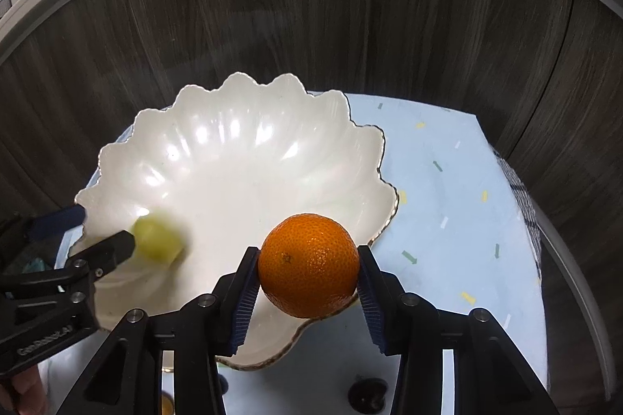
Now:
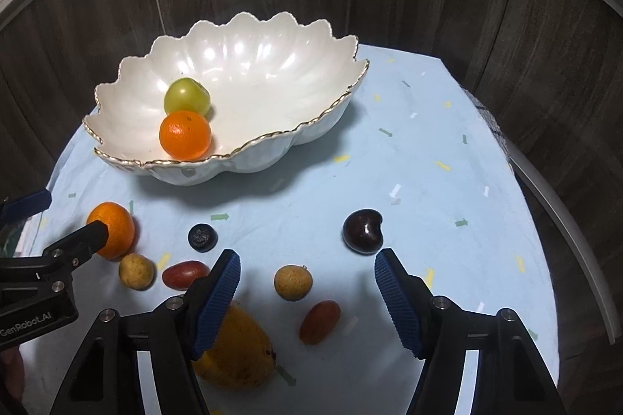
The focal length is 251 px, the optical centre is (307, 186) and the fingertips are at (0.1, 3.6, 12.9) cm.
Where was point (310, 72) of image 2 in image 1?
[322, 168]
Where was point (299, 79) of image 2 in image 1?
[309, 178]
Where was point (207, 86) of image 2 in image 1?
[203, 179]
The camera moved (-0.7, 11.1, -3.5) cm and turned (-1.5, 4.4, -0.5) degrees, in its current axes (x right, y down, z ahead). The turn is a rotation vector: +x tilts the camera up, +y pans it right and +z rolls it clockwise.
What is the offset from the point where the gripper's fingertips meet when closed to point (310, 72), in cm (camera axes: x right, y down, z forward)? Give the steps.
In image 1: (322, 168)
Lens distortion: too large to triangulate
Depth by eye ≈ 27.1 cm
Right of the camera ≈ 0.4 cm
Down from the camera ≈ -13.3 cm
From the fingertips = (right, down, depth) - fingertips = (0.4, -13.3, 27.1) - (0.1, 3.6, 12.9) = (0.3, -16.9, 14.2) cm
Between the fingers? no
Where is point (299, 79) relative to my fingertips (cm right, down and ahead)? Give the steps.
In image 1: (309, 178)
Lens distortion: too large to triangulate
Depth by eye ≈ 27.6 cm
Right of the camera ≈ -0.8 cm
Down from the camera ≈ -12.6 cm
From the fingertips = (right, down, depth) - fingertips = (-0.8, -12.6, 27.6) - (0.1, 3.6, 12.9) = (-0.9, -16.2, 14.7) cm
Between the fingers? no
